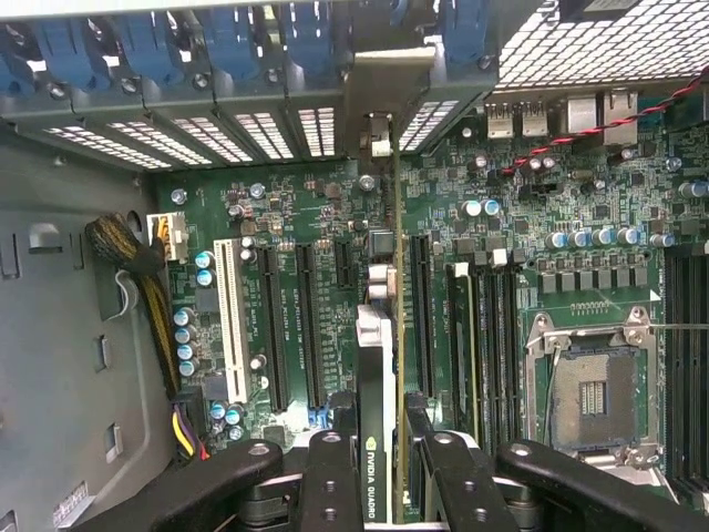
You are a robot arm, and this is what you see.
Say the depth of point (229, 19).
Answer:
106 mm
Give a pixel on the motherboard, and its distance along the optical axis in mm. If it isn't there, say "missing".
Answer:
(522, 266), 241 mm
Along the viewing direction, how far away is point (530, 90)?
Answer:
198 mm
